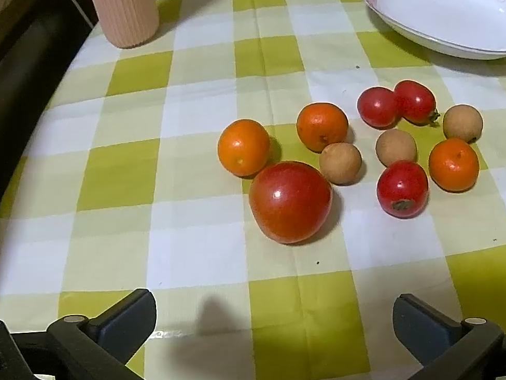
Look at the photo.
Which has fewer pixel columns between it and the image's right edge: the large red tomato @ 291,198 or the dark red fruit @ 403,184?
the dark red fruit
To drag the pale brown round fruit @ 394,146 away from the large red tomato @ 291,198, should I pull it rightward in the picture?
yes
